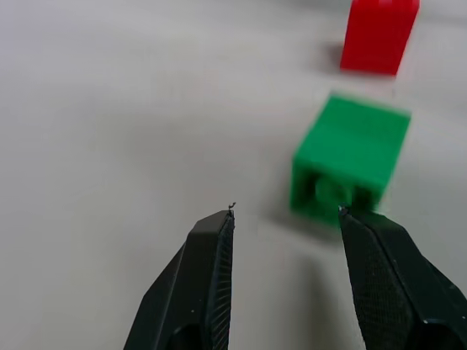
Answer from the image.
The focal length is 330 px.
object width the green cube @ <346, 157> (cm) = 2.9
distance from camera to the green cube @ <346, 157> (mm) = 103
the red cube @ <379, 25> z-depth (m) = 0.157
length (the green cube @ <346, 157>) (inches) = 1.9
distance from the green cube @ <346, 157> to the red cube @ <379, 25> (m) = 0.094
